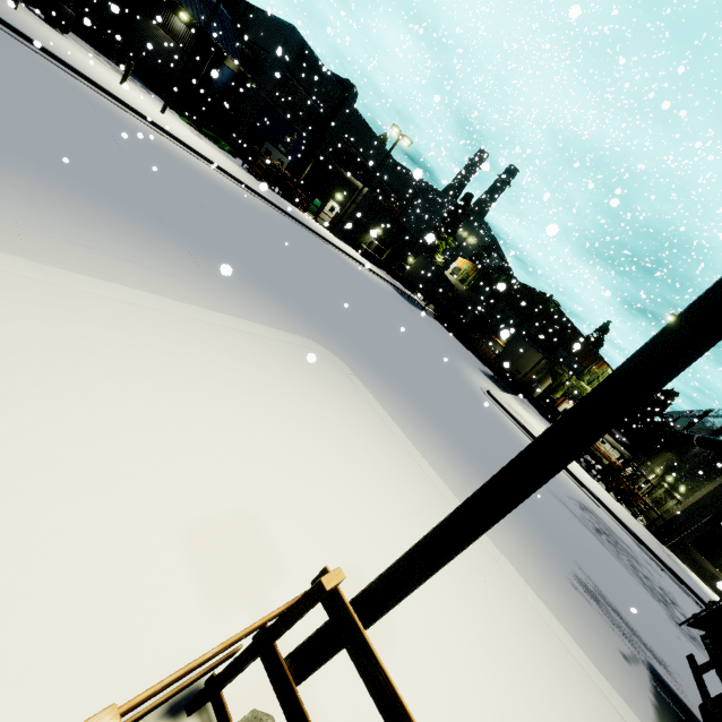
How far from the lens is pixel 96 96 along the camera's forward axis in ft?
44.7

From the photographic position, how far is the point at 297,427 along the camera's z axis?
4.91 meters

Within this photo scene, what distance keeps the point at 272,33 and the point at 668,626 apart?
4133 cm

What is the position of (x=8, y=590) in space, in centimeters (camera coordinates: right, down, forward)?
(-185, 121, 190)

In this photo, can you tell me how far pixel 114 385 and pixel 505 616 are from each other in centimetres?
539

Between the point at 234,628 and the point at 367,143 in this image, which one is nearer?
the point at 234,628

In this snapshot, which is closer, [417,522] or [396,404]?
[417,522]

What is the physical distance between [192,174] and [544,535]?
17.1 m

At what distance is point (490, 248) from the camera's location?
231ft

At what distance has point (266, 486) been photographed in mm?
3697

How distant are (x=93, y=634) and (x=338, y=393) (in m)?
4.92

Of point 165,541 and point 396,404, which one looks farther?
point 396,404

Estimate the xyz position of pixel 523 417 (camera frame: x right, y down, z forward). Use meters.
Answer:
(10.26, 3.55, 22.87)

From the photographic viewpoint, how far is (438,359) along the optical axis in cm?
1976

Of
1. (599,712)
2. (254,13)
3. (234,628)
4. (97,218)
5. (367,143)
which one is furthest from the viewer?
(367,143)

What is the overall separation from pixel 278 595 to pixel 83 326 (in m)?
3.23

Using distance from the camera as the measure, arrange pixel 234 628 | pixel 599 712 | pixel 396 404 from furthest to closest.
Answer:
pixel 396 404 → pixel 599 712 → pixel 234 628

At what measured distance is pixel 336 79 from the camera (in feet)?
110

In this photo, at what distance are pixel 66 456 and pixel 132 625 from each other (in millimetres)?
1262

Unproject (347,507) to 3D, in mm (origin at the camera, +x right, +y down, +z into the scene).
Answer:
(-154, 1751, 4319)

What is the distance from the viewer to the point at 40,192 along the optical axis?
5.70m

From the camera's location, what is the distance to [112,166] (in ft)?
29.0

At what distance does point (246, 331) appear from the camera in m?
6.09
